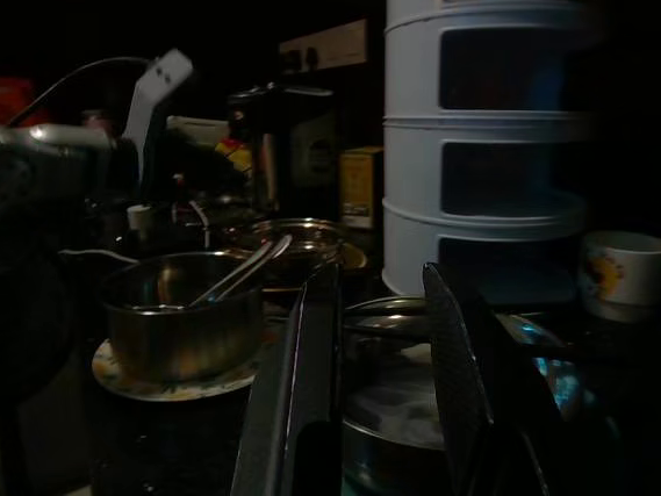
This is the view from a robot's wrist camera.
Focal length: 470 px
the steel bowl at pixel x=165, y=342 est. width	129 millimetres
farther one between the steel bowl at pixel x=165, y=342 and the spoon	The spoon
